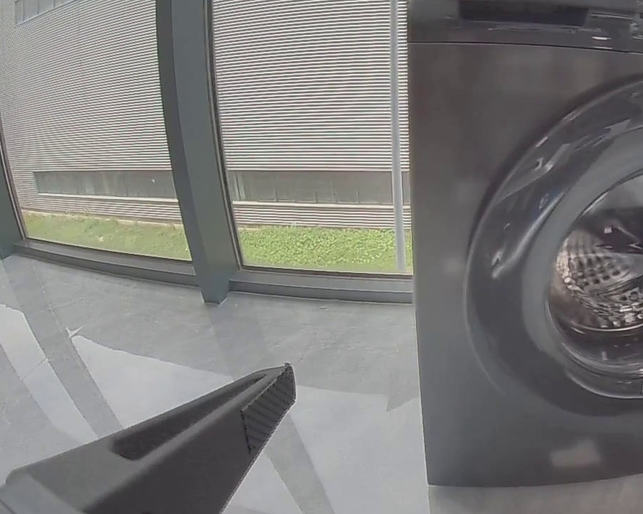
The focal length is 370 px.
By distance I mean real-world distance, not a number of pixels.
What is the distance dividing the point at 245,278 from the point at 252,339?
0.968 feet

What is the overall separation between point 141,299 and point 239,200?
0.53 metres

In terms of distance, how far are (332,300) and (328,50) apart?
2.524ft

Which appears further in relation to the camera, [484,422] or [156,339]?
[156,339]

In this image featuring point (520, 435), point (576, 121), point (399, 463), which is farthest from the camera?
point (399, 463)

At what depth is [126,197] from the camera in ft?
4.82

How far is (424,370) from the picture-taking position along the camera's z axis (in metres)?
0.47

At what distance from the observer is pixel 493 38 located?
0.26m

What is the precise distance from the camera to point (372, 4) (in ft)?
2.79

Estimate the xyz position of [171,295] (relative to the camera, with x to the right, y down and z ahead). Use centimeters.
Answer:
(-55.0, 14.7, 140.7)

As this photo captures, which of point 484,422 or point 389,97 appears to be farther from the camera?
point 389,97

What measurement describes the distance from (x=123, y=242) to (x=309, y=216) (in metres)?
0.89

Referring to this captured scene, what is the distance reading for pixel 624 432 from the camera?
0.43 meters

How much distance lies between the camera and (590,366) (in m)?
0.40

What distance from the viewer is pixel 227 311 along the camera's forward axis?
4.180ft

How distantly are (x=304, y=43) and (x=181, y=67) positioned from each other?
1.177ft

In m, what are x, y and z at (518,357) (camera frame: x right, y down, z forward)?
(0.218, 0.126, 0.389)

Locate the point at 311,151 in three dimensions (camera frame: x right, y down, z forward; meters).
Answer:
(-0.038, -0.314, 1.114)

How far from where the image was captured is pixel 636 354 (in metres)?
0.39

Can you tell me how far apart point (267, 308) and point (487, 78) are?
1.08 meters

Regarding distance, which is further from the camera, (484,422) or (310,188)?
(310,188)

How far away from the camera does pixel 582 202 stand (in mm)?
290

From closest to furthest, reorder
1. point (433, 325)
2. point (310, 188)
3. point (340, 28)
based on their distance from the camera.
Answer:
point (433, 325)
point (340, 28)
point (310, 188)
